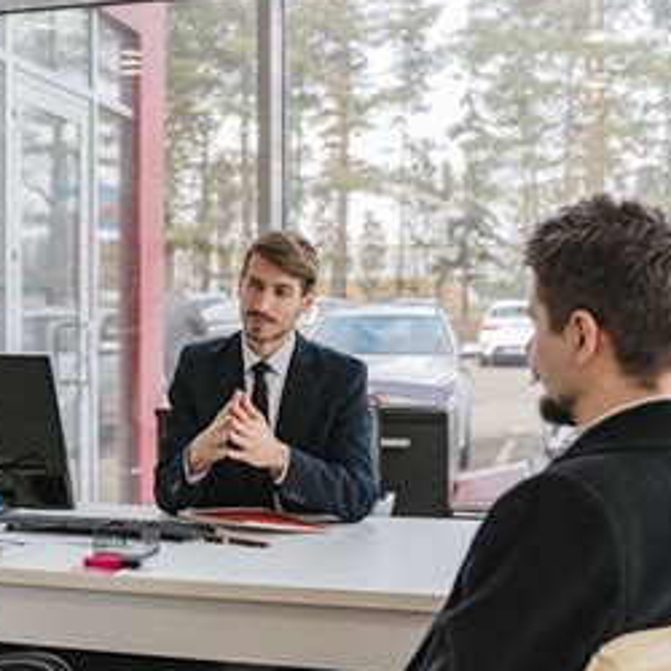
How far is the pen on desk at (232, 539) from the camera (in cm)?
255.4
